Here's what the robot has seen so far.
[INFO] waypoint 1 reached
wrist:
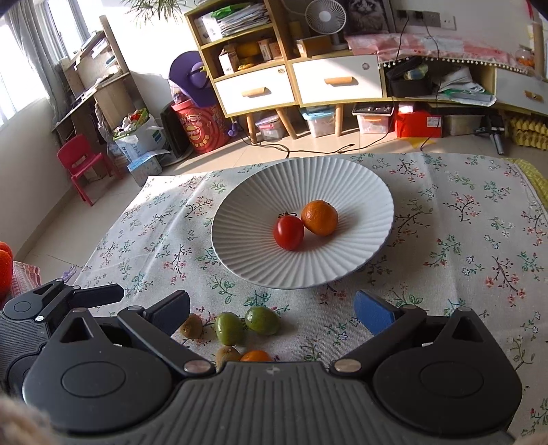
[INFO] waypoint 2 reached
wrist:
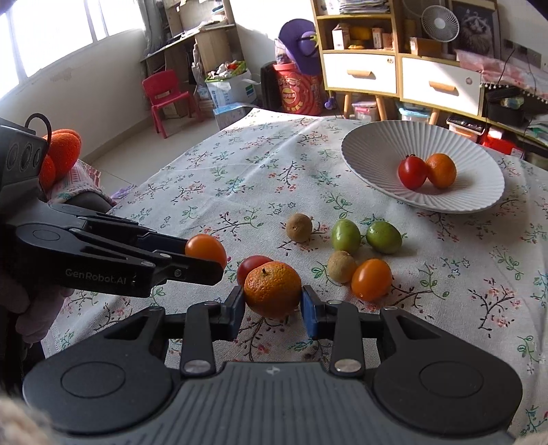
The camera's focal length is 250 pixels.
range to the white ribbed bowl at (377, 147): 29.8 cm
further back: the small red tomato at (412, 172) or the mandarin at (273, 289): The small red tomato
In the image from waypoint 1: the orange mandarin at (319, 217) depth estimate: 26.3 cm
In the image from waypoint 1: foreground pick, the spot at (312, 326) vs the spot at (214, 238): The spot at (312, 326)
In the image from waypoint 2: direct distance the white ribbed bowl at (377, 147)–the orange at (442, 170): 9.7 cm
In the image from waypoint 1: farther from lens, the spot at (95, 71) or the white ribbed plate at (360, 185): The spot at (95, 71)
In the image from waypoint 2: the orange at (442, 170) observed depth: 22.7 cm
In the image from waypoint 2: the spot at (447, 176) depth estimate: 22.6 cm
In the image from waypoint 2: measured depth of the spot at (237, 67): 139.0 cm
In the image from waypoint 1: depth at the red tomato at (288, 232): 26.7 cm
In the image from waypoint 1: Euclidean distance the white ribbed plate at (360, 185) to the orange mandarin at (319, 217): 7.6 cm
